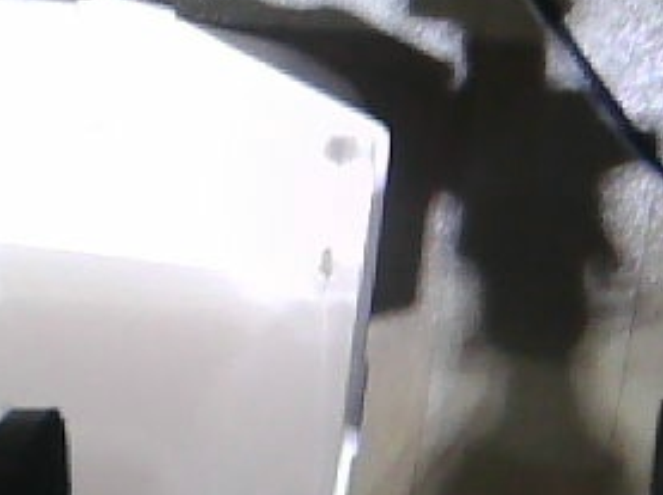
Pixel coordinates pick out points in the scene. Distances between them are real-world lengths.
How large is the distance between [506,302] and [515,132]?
113mm

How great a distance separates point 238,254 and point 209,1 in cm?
16.5

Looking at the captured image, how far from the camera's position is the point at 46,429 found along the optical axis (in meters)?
0.11

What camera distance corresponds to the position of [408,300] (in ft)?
2.57

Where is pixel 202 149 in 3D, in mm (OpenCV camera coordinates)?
(-77, -59, 710)

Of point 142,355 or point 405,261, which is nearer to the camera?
point 142,355

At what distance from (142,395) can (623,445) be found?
38.1 centimetres

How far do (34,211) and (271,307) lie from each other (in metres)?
0.17

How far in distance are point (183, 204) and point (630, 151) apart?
28.8cm

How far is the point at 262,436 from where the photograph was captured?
1.536 ft

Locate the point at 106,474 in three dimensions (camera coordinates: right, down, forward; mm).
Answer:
(-83, 85, 449)

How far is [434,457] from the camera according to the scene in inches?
31.54

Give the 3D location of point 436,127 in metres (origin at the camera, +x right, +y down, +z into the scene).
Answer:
(0.069, -0.078, 0.758)

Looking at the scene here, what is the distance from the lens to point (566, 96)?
747 mm

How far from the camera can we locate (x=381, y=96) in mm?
753

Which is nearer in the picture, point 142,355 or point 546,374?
point 142,355

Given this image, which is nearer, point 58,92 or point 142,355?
point 142,355

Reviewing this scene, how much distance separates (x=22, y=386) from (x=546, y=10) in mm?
400

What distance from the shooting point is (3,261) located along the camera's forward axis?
2.320 feet

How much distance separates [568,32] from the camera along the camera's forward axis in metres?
0.74

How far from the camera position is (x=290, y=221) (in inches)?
28.02
